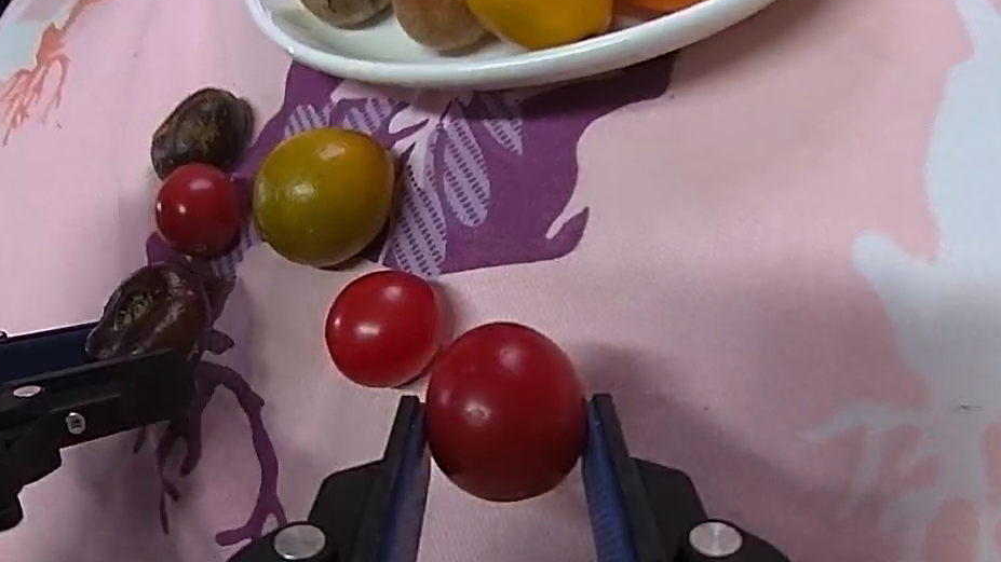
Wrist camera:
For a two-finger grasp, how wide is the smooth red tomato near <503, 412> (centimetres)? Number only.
2.8
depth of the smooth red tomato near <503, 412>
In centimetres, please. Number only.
11.0
